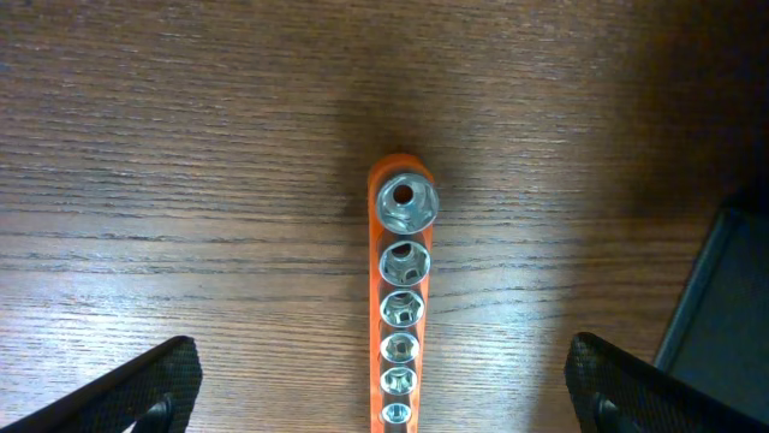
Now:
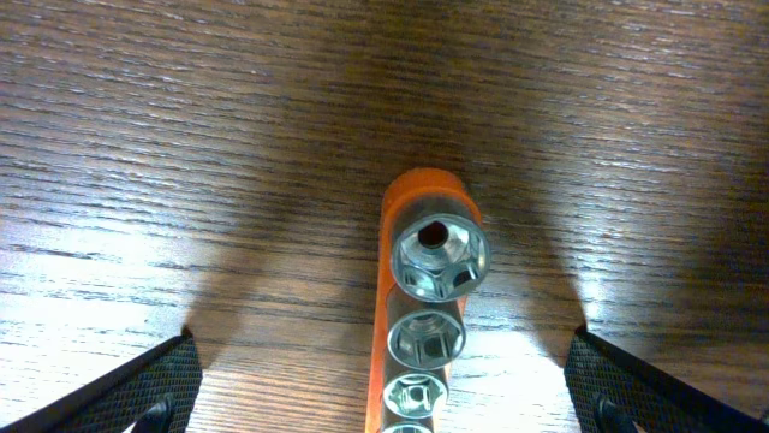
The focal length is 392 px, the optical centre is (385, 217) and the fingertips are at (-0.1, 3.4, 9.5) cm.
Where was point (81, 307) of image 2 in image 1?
[151, 279]
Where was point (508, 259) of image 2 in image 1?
[461, 214]
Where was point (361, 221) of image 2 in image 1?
[354, 195]
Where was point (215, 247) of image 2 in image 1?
[251, 223]
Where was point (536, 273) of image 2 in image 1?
[482, 224]
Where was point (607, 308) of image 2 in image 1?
[537, 246]
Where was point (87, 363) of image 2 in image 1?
[153, 326]
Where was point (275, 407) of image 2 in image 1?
[300, 351]
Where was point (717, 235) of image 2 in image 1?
[603, 185]
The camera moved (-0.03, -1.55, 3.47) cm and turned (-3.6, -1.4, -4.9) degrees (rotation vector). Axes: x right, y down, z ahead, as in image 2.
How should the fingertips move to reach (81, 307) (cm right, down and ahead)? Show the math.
In image 1: (151, 279)
Lens distortion: small
Without the rotation = (151, 279) rotated by (3.6, 1.4, 4.9) degrees = (162, 234)
Shift in x = 162 - 81 = 81 px
Pixels from centre = 162 - 385 = -223 px
Depth = (focal length * move right - pixels from centre * move ahead) / shift = (392 * (-0.03) - (-223) * 3.47) / 81 = (-11.76 - (-773.81)) / 81 = 762.05 / 81 = 9.4 cm
Right of the camera = (x - centre x) * depth / focal length = (81 - 385) * 9.4 / 392 = -7.3 cm
Down from the camera = (y - centre y) * depth / focal length = (307 - 217) * 9.4 / 392 = 2.2 cm
Offset = (right, down, depth) - fingertips = (-7.3, 2.2, 9.4) - (-0.1, 3.4, 9.5) = (-7.2, -1.2, -0.1) cm
Between the fingers? no
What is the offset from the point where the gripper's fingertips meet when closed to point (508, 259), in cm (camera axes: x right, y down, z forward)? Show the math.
In image 1: (461, 214)
Lens distortion: small
Without the rotation = (461, 214) rotated by (3.6, 1.4, 4.9) degrees = (472, 196)
Shift in y = 196 - 259 = -63 px
Pixels from centre = 196 - 217 = -21 px
Depth = (focal length * move down - pixels from centre * move ahead) / shift = (392 * (-1.55) - (-21) * 3.47) / (-63) = (-607.6 - (-72.87)) / (-63) = -534.73 / (-63) = 8.5 cm
Right of the camera = (x - centre x) * depth / focal length = (508 - 385) * 8.5 / 392 = 2.7 cm
Down from the camera = (y - centre y) * depth / focal length = (259 - 217) * 8.5 / 392 = 0.9 cm
Offset = (right, down, depth) - fingertips = (2.7, 0.9, 8.5) - (-0.1, 3.4, 9.5) = (2.8, -2.5, -1.0) cm
Between the fingers? no
